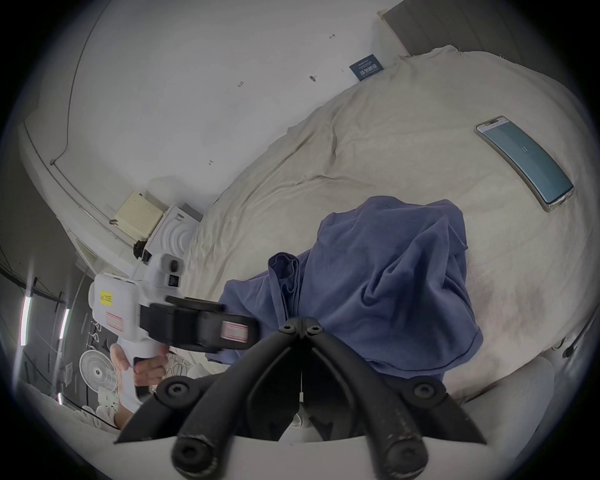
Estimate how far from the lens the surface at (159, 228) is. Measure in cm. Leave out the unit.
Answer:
124.1
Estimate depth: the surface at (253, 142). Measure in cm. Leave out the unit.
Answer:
111.0
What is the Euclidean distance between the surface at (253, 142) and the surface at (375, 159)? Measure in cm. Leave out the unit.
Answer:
111.0
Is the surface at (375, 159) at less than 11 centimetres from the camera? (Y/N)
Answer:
N
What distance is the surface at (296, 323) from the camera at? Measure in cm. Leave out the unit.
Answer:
9.6
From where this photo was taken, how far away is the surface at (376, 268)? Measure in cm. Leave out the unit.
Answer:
12.1
